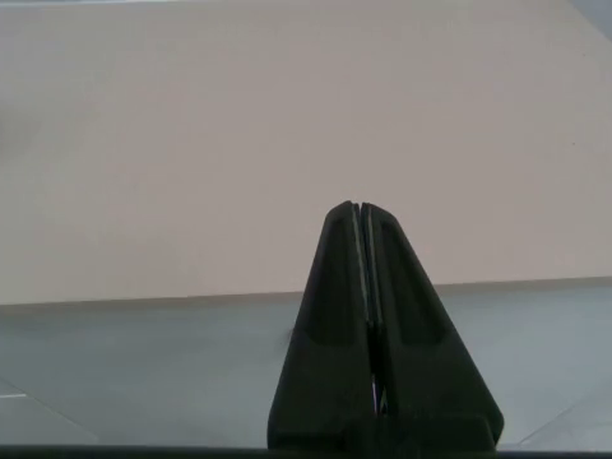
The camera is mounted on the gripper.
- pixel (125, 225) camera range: 16.4 in
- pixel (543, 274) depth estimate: 14.2 in
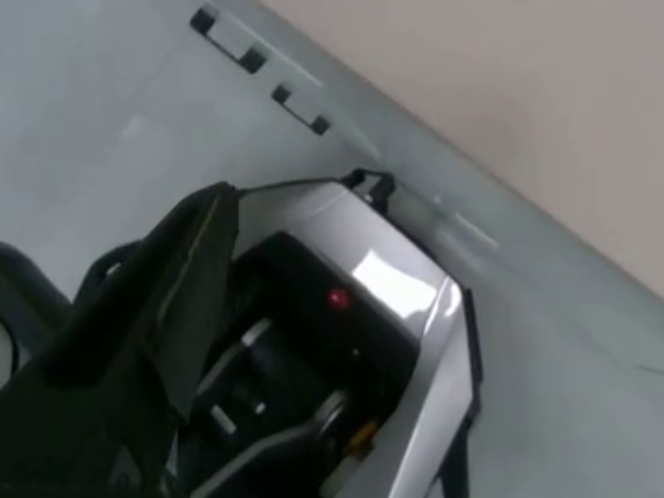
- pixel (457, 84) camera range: 10.6 in
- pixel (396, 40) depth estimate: 11.1 in
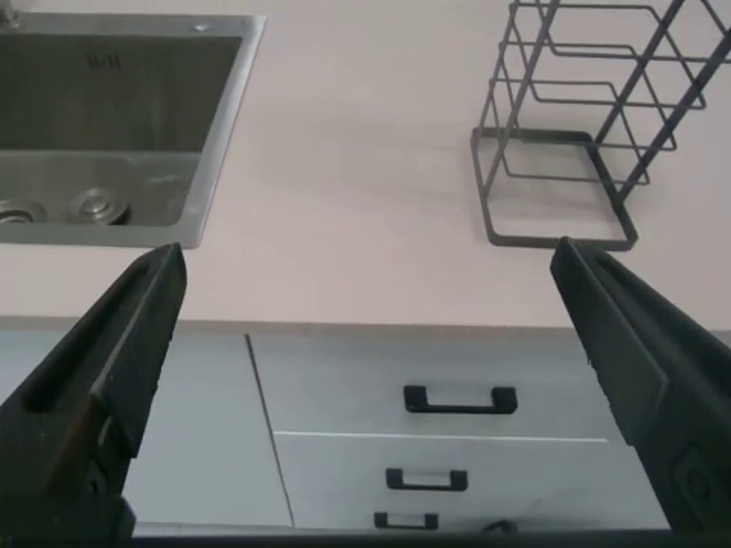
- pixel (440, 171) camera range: 19.6 in
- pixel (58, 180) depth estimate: 28.9 in
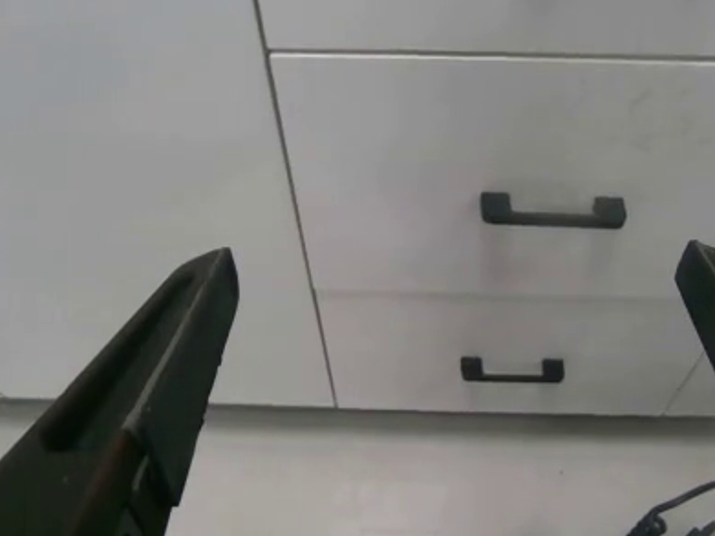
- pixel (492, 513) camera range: 27.5 in
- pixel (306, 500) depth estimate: 28.8 in
